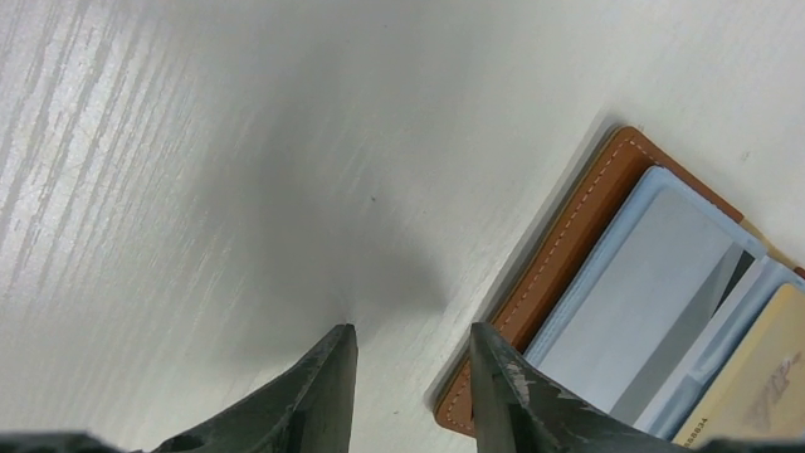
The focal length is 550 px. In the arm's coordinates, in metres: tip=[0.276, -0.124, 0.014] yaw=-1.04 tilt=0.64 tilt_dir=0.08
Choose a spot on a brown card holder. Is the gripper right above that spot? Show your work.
Brown card holder: pixel (627, 155)
Where the gripper would land: (404, 325)
Offset right in the picture ≈ 0.065 m
Offset up in the picture ≈ 0.047 m
Picture right, in the arm's axes = (cos(yaw), sin(yaw)) = (cos(-1.04), sin(-1.04)) = (0.506, -0.862)
Picture up, in the arm's axes = (-sin(yaw), cos(yaw)) = (0.862, 0.506)
Move = offset right × picture right + offset up × picture up = 0.065 × (0.506, -0.862) + 0.047 × (0.862, 0.506) = (0.073, -0.032) m
New position = tip + move = (0.276, -0.124) + (0.073, -0.032) = (0.349, -0.156) m
Length of the move = √(0.073² + (-0.032)²) = 0.080 m
Lined up (within 0.02 m)? 0.080 ≥ 0.02, so no
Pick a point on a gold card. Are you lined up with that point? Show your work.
Gold card: pixel (800, 347)
Where the gripper would land: (404, 325)
Offset right in the picture ≈ 0.148 m
Offset up in the picture ≈ -0.025 m
Picture right, in the arm's axes = (cos(yaw), sin(yaw)) = (cos(-1.04), sin(-1.04)) = (0.506, -0.862)
Picture up, in the arm's axes = (-sin(yaw), cos(yaw)) = (0.862, 0.506)
Move = offset right × picture right + offset up × picture up = 0.148 × (0.506, -0.862) + (-0.025) × (0.862, 0.506) = (0.053, -0.140) m
New position = tip + move = (0.276, -0.124) + (0.053, -0.140) = (0.329, -0.264) m
Length of the move = √(0.053² + (-0.140)²) = 0.150 m
Lined up (within 0.02 m)? 0.150 ≥ 0.02, so no
